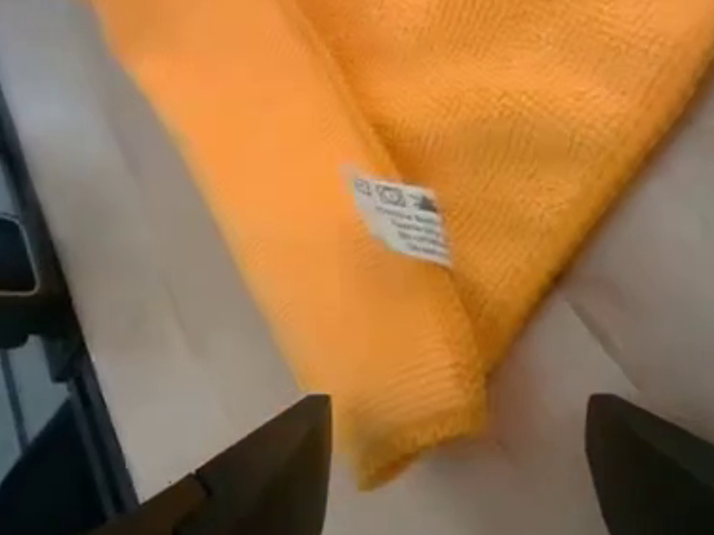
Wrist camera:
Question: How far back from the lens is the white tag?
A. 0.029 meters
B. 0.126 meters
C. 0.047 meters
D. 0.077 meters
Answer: B

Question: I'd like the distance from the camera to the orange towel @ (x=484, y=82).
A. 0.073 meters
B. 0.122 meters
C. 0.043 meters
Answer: B

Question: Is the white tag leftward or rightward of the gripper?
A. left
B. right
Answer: A

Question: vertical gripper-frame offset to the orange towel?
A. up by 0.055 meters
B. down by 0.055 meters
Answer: A

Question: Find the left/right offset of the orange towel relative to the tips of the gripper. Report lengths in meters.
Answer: Right by 0.003 meters

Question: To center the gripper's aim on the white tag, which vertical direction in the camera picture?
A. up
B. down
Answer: A

